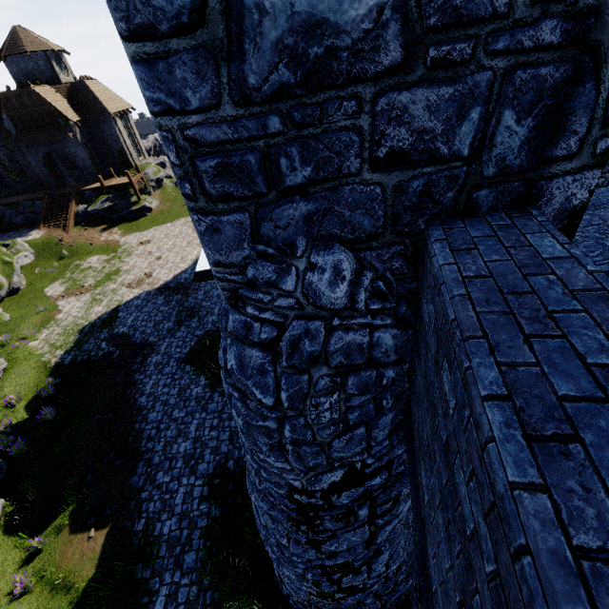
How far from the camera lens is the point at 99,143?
114 ft

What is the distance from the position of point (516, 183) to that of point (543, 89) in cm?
67

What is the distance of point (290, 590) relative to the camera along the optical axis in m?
7.58

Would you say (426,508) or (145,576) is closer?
(426,508)

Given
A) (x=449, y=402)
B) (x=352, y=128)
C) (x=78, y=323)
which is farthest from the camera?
(x=78, y=323)

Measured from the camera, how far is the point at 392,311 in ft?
10.9

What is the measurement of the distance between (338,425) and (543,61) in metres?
3.63

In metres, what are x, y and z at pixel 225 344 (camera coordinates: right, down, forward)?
(-0.89, 0.46, 3.46)

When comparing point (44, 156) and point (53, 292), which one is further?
point (44, 156)

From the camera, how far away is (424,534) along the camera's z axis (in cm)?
289

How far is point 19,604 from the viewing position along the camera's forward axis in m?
9.20

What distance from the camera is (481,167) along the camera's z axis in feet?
8.36

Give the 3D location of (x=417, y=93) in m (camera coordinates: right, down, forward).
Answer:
(0.81, -1.51, 2.18)

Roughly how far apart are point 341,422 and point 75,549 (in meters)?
12.8

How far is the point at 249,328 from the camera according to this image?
10.2 feet

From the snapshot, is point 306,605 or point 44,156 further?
point 44,156

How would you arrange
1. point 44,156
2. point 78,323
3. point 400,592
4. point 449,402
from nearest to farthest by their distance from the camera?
point 449,402 < point 400,592 < point 78,323 < point 44,156

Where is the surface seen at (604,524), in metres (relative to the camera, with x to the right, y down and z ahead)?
(0.98, 0.72, 0.99)

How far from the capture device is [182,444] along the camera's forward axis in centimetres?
1273

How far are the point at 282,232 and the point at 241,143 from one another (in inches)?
30.2

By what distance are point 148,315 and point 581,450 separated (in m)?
21.9

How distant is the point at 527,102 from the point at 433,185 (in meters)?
0.82

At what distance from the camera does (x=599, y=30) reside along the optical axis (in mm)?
2018
